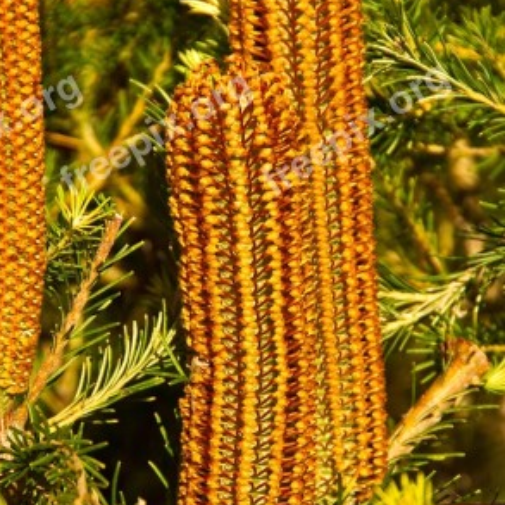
How far is the golden flower cone near (323,85) from where the picture was taken?
Options: 56 centimeters | 107 centimeters | 29 centimeters | 15 centimeters
56 centimeters
The twig near (74,311) is how far from the golden flower cone near (323,85)?
Options: 4 centimeters | 7 centimeters | 16 centimeters | 10 centimeters
10 centimeters
Does the twig near (74,311) appear deeper in the image than pixel (121,450)?
Options: No | Yes
No
Range to pixel (218,300)?
Options: 109 centimeters | 223 centimeters | 53 centimeters
53 centimeters
Camera-to-pixel (443,204) range?
Options: 35 centimeters | 158 centimeters | 74 centimeters | 336 centimeters
74 centimeters
Estimate the camera's range to pixel (57,126).
Options: 33 centimeters | 72 centimeters | 49 centimeters
72 centimeters
